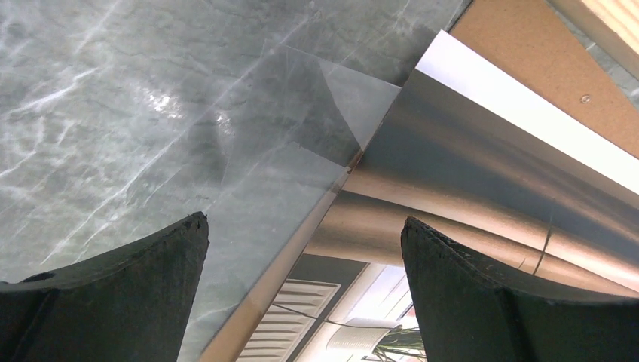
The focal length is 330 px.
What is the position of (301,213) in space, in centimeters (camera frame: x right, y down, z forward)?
(-1.0, 1.8, 19.0)

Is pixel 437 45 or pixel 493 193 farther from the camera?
pixel 493 193

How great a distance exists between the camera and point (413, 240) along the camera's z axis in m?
0.132

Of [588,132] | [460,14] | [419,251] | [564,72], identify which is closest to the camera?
[419,251]

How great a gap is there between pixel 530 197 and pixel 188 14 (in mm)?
220

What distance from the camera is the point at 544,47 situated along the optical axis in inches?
6.21

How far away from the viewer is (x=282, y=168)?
0.173 m

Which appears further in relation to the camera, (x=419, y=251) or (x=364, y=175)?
(x=364, y=175)

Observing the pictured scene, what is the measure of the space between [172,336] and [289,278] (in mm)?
109

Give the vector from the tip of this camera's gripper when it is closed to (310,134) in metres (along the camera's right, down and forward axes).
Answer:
(0.002, -0.042, 0.015)

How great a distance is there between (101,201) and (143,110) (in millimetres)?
59

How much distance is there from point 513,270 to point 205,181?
142mm

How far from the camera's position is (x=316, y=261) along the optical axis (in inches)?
8.34

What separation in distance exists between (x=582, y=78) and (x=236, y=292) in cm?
23.7

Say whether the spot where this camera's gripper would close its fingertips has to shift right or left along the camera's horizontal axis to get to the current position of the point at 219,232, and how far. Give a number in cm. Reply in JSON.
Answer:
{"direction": "left", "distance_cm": 5.1}

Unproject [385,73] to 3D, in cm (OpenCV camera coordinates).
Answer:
(3.2, -5.2, 15.4)

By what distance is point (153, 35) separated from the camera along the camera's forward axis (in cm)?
13.2

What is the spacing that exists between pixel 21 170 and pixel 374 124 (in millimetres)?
173

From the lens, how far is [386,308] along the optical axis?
0.251 metres

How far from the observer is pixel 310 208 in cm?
18.8

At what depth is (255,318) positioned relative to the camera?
23.3cm

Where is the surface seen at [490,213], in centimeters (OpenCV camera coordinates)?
(11.3, 2.0, 21.3)

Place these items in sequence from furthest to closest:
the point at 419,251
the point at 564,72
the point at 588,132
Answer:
the point at 588,132
the point at 564,72
the point at 419,251

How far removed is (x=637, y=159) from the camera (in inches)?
8.06

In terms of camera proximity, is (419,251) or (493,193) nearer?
(419,251)

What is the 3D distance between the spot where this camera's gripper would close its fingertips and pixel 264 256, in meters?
0.067

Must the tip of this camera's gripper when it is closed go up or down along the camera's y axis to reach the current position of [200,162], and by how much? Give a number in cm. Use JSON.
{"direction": "up", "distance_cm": 2.8}
